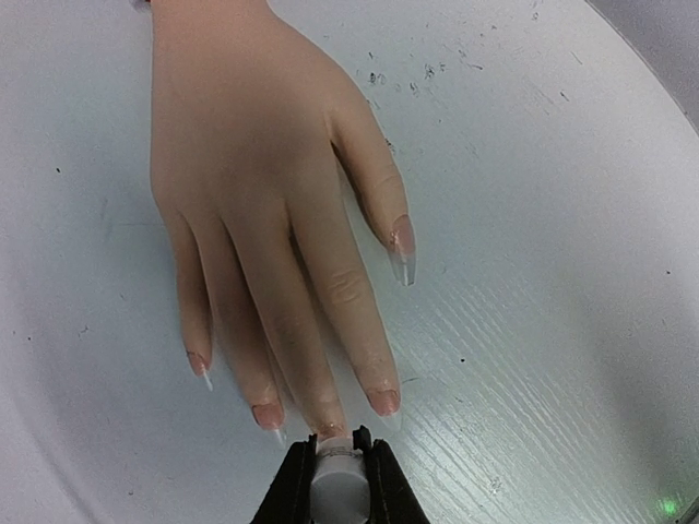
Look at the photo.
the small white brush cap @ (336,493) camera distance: 3.0 in
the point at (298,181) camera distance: 4.5 in
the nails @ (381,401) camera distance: 4.6 in
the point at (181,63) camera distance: 4.6 in
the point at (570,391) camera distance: 5.2 in
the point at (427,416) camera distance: 5.2 in
